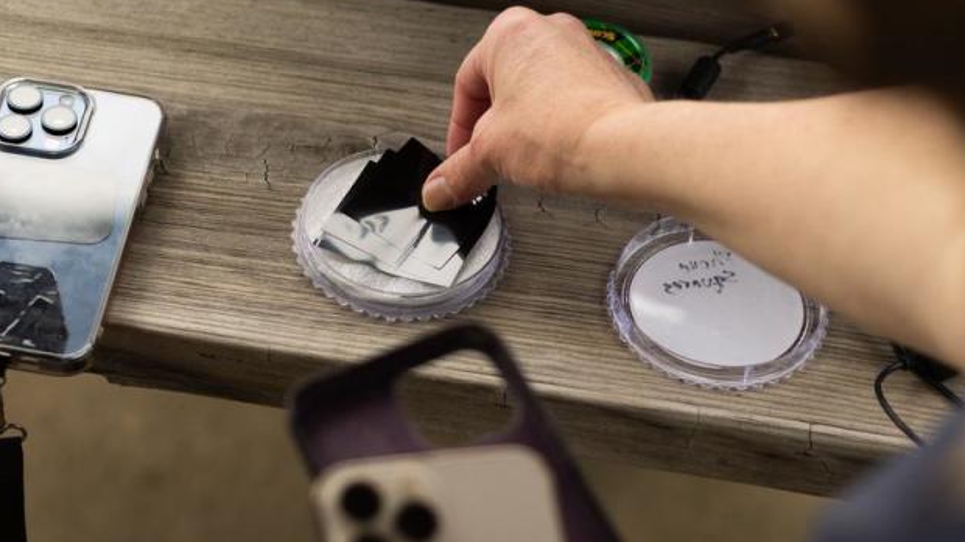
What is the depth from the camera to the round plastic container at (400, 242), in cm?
73.4
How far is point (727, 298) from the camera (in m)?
0.738
